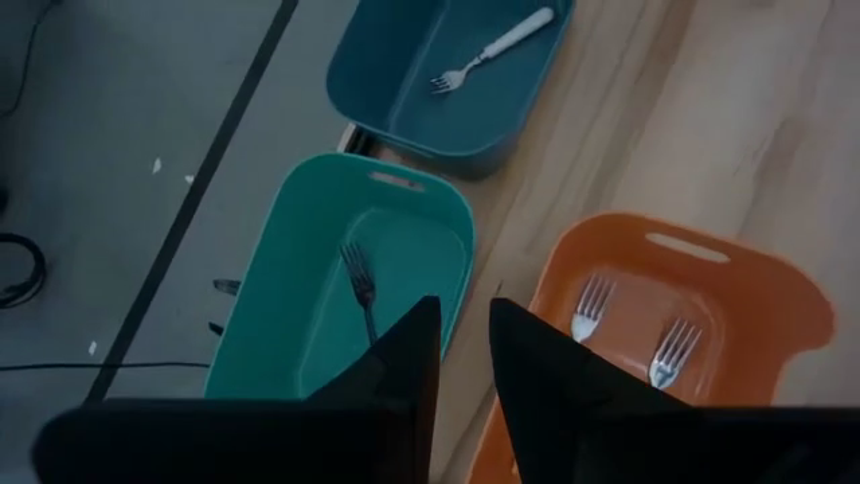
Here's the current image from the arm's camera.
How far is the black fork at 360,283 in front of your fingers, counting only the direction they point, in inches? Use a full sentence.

The axial distance from the jaws to the black fork at 360,283 is 13.4 in.

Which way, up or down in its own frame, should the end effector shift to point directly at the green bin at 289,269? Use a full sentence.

To aim directly at the green bin at 289,269, the end effector must shift, in its own frame, down.

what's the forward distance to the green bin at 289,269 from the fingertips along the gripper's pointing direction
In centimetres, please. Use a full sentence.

The forward distance from the fingertips along the gripper's axis to the green bin at 289,269 is 29.7 cm.

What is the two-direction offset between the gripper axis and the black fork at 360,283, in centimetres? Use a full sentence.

Aligning the claw with the black fork at 360,283 in gripper coordinates takes 9.1 cm to the left and 14.5 cm down.

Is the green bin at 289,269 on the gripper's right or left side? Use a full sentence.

To center on the green bin at 289,269, the arm must translate left.

